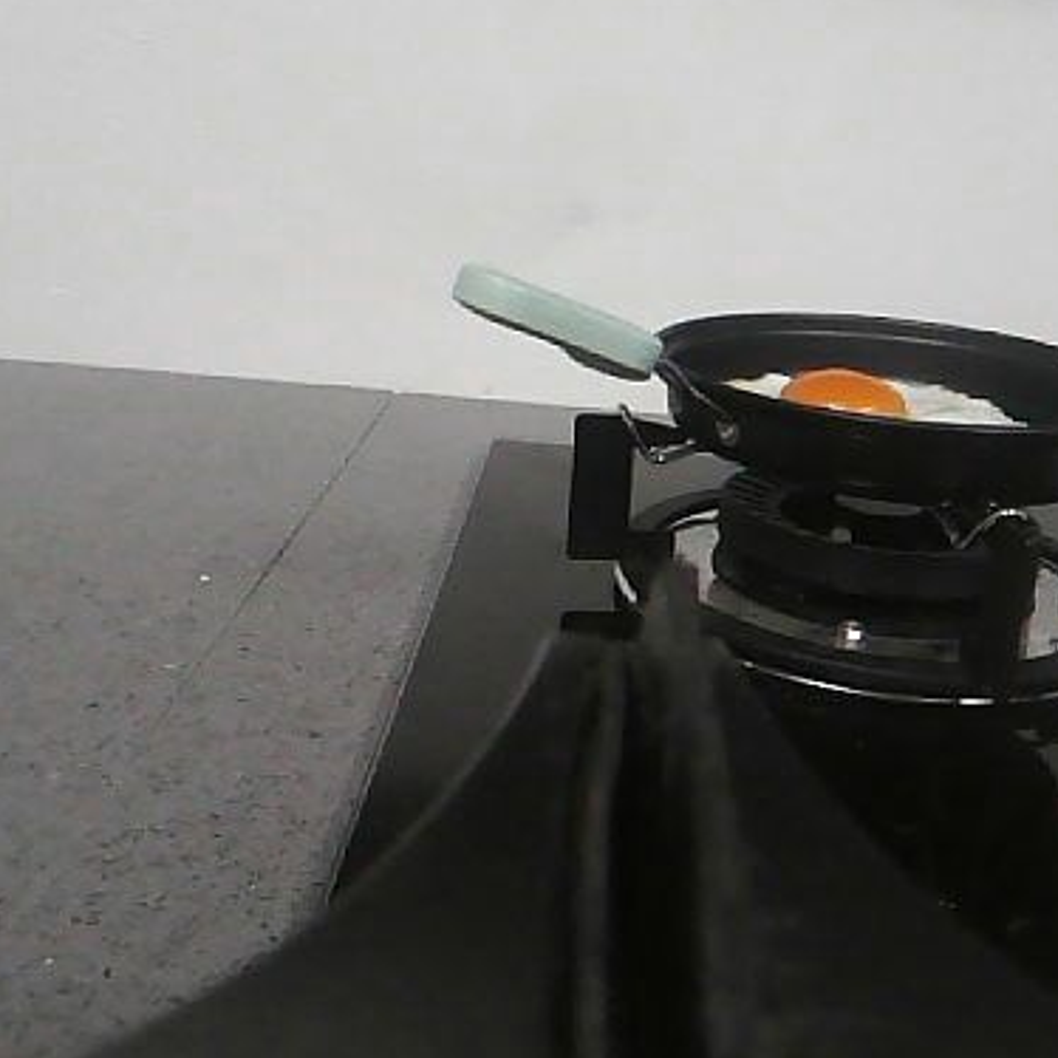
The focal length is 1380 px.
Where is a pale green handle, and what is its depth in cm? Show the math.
Position in the image: (553, 312)
Endpoints: (454, 282), (658, 364)
Span in pixels = sqrt((658 - 454)^2 + (364 - 282)^2) = 220 px
True span: about 6.4 cm
Distance from the camera = focal length * true span / span in pixels = 1380 * 6.4 / 220 = 40.1 cm
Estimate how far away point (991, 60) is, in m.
0.708
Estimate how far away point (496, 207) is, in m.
0.725
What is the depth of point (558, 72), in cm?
70.5
